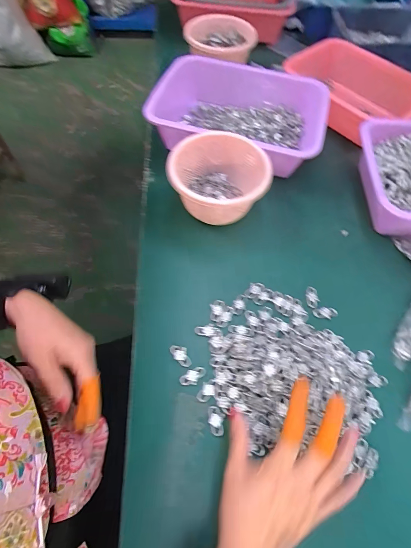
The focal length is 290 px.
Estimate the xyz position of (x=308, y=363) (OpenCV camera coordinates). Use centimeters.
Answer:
(12.8, 11.1, 35.3)

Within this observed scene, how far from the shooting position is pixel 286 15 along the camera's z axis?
70.1cm

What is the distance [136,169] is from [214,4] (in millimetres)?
955

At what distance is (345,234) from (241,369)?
291 millimetres

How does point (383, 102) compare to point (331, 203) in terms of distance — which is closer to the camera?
point (331, 203)

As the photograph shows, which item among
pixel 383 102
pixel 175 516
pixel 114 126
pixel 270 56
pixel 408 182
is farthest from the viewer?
pixel 114 126

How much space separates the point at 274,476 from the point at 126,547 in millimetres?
193

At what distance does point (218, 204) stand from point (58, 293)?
0.24 m

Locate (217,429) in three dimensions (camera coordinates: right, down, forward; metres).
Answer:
(0.014, 0.183, 0.337)

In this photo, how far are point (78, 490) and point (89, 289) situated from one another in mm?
937

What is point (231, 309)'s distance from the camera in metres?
0.40

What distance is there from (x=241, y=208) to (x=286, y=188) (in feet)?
0.43

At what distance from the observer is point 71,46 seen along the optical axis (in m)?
1.74

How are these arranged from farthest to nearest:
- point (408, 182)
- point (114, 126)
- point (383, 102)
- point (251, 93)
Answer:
1. point (114, 126)
2. point (383, 102)
3. point (251, 93)
4. point (408, 182)

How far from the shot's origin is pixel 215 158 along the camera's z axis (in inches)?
18.97

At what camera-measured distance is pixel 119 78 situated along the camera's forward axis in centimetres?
173.2

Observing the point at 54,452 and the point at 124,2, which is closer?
the point at 54,452

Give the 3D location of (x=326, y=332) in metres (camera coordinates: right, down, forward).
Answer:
(0.167, 0.080, 0.394)

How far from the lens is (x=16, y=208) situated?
1386 millimetres

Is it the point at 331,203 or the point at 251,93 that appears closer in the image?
the point at 331,203

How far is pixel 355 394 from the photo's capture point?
0.35 meters

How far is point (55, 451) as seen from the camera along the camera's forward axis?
0.34 metres

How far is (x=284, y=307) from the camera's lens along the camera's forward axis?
0.41 m
